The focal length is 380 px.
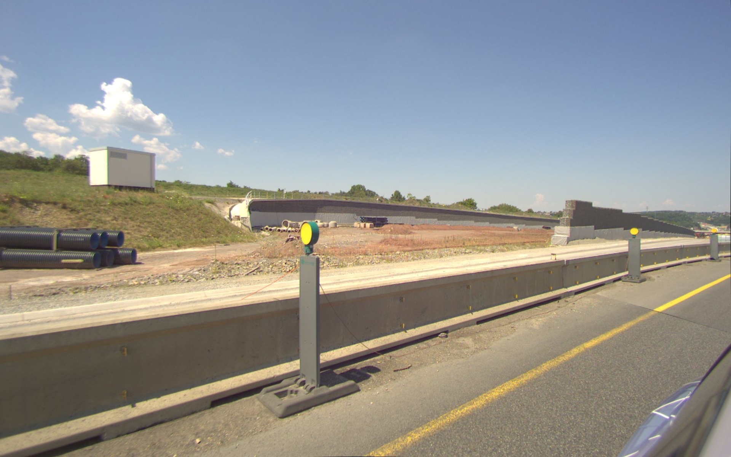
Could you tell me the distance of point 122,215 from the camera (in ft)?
79.1

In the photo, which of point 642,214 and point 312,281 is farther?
point 642,214

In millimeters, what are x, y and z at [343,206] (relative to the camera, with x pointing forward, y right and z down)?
(74506, -3421, -3345)

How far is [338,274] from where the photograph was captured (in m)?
11.5

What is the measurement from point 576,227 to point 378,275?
129 ft

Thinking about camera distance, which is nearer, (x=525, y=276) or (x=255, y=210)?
(x=525, y=276)

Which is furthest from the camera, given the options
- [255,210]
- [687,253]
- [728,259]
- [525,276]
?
[255,210]

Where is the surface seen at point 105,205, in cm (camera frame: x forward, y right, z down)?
(2397, -1616, -116)

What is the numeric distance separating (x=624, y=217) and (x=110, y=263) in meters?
72.2

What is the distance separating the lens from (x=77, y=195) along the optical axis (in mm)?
23597

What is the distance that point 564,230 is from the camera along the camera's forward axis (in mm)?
41863

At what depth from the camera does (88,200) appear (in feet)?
77.3

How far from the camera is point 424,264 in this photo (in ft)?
47.6

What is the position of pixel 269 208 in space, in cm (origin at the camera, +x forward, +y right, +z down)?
(5808, -1404, -236)

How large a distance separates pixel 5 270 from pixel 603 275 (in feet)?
63.6

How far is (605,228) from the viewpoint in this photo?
172 feet

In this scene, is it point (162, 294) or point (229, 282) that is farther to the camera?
point (229, 282)

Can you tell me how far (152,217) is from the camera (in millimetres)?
25700

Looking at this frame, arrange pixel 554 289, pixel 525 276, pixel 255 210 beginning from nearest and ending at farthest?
1. pixel 525 276
2. pixel 554 289
3. pixel 255 210

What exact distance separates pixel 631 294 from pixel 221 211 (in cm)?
3911

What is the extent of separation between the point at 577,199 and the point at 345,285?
42948 millimetres

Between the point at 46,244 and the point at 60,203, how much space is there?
9445 millimetres

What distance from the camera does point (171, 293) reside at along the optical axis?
314 inches
